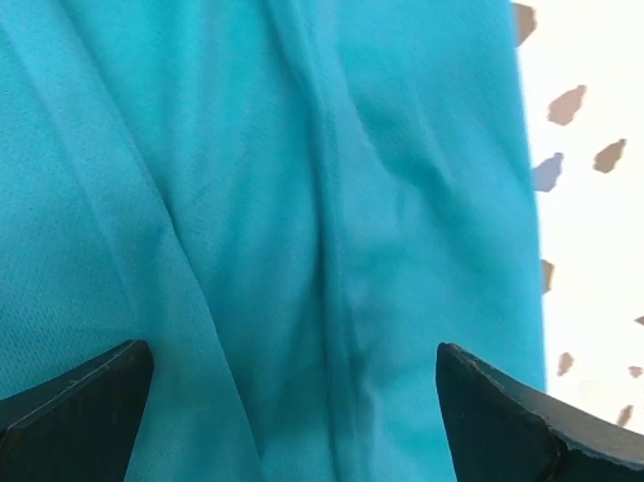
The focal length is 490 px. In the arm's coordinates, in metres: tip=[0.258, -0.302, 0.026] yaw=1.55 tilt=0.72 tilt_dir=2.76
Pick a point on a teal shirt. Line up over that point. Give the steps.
Teal shirt: pixel (255, 170)
Spot straight below the gripper: (280, 340)
Gap right in the image ≈ -0.008 m
Gap up in the image ≈ 0.055 m
Image right, in the arm's axes = (cos(yaw), sin(yaw)) = (cos(1.55), sin(1.55)) = (0.021, 1.000)
Image up, in the arm's axes = (-sin(yaw), cos(yaw)) = (-1.000, 0.021)
Move = gap right · image right + gap up · image up = -0.008 · (0.021, 1.000) + 0.055 · (-1.000, 0.021) = (-0.055, -0.007) m
Target = tip + move = (0.258, -0.302) + (-0.055, -0.007) = (0.203, -0.309) m
Length of the move = √((-0.055)² + (-0.007)²) = 0.055 m
Lined up to begin with (within 0.02 m)? 0.055 ≥ 0.02, so no
